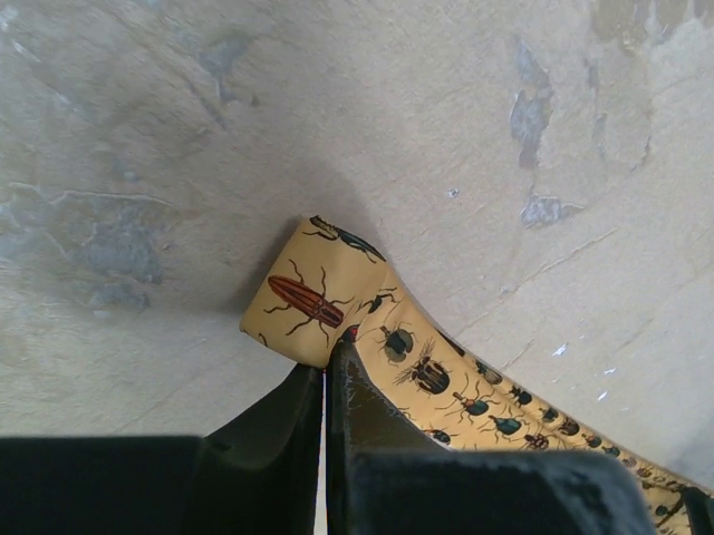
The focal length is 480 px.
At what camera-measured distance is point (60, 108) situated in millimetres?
98

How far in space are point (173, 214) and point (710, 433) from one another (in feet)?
1.489

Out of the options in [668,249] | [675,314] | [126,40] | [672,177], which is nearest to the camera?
[126,40]

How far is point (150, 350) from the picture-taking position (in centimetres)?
13.8

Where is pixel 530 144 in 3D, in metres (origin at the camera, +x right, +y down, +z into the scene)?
(0.055, -0.039, 0.151)

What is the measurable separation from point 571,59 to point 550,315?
108 mm

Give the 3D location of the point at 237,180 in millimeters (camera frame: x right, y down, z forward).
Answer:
(-30, -22, 121)

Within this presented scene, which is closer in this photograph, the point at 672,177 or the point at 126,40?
the point at 126,40

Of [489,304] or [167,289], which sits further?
[489,304]

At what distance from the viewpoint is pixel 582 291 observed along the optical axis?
206 millimetres

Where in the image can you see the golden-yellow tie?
(309, 301)

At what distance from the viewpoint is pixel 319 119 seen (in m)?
0.121

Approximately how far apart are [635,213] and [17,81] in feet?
0.667

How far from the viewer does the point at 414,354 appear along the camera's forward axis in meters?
0.170

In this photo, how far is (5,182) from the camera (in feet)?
0.334

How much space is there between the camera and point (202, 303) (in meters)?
0.137

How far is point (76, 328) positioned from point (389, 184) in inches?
3.68

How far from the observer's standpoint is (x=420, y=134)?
0.439ft
